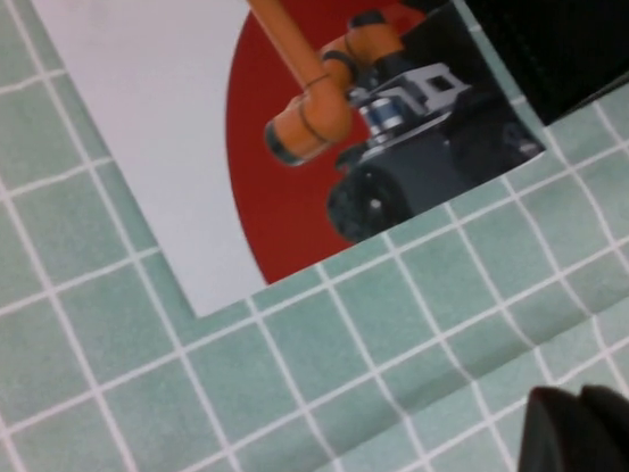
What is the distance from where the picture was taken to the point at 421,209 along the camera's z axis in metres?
0.380

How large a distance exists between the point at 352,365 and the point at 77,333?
13.5cm

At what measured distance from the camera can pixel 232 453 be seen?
1.070 feet

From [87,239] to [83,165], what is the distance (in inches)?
1.53

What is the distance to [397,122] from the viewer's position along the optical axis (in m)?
0.394

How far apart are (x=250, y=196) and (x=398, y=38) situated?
0.134 meters

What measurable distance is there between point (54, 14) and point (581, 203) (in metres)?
0.305

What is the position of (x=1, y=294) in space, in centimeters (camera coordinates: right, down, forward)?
(-14.8, 2.7, 32.2)

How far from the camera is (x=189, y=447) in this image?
0.323m

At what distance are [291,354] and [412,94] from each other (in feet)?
0.548

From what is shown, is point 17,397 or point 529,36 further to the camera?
point 529,36

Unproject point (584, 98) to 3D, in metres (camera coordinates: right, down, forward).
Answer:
(0.146, -0.075, 0.383)

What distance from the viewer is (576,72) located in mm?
379

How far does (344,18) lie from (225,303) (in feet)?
0.591

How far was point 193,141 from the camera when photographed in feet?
1.193

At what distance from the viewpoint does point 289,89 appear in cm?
38.2

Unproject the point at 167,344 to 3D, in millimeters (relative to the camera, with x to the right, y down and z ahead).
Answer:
(-72, 53, 333)

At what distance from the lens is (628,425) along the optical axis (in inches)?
3.88

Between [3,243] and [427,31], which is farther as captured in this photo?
[427,31]

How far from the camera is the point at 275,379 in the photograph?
0.339 meters
